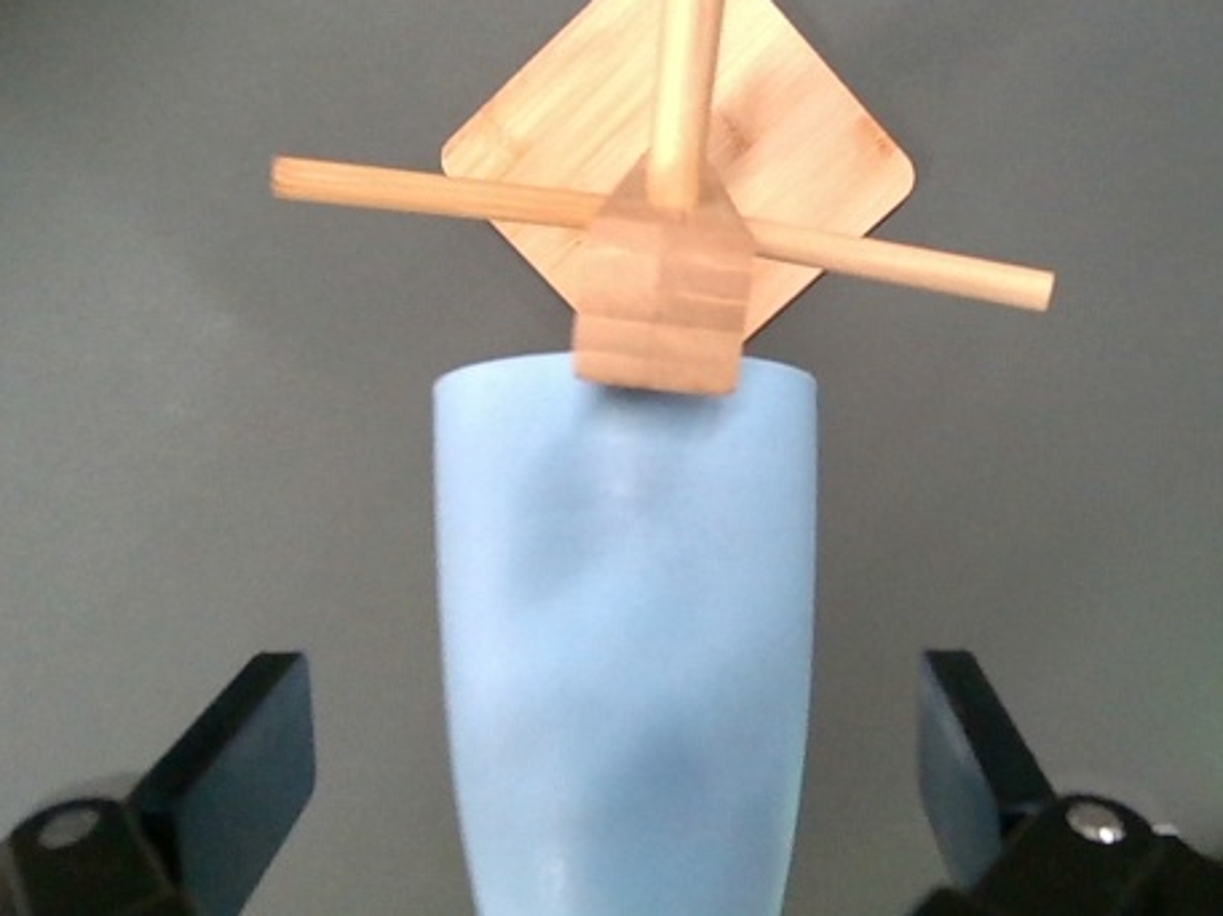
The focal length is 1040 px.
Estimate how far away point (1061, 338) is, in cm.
50.0
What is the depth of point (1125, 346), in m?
0.500
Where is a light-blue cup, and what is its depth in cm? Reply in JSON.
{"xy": [622, 531], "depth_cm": 17.6}
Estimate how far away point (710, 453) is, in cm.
17.9
